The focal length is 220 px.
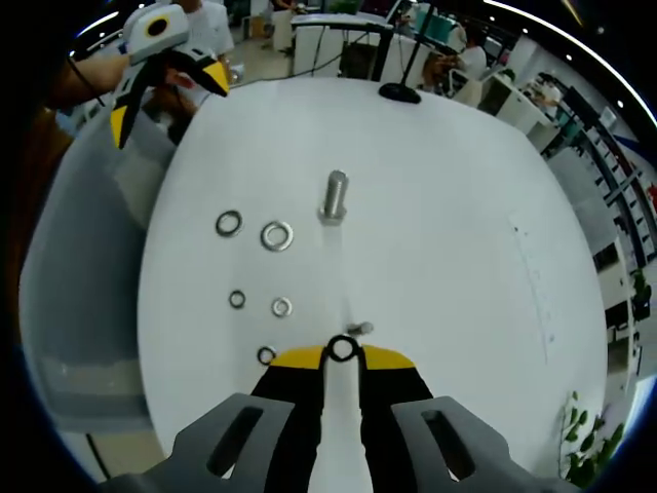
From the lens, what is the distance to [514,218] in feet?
1.022

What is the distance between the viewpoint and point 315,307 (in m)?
0.205

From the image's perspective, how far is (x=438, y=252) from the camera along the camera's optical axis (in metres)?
0.251

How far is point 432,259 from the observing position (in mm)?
245

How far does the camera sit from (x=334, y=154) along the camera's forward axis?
29.7 centimetres

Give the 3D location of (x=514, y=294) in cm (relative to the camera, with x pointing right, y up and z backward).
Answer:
(26.9, -6.6, -24.2)

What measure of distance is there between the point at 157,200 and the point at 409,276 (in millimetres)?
353

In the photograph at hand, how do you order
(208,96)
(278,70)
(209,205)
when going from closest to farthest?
(209,205), (208,96), (278,70)

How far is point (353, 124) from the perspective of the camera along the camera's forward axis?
1.113 feet

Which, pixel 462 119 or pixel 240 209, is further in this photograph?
pixel 462 119

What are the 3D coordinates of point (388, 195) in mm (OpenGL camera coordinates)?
(69, 73, -276)

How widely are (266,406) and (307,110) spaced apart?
0.430 metres

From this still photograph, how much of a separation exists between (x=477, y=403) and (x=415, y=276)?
188 mm

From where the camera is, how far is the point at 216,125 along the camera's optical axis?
30.5cm

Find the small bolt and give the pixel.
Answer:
(359, 329)

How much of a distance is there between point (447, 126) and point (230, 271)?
52.1 centimetres

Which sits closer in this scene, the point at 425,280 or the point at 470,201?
the point at 425,280

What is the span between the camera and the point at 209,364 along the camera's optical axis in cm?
16.5

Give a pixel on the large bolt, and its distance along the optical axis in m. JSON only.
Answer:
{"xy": [334, 198], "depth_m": 0.213}
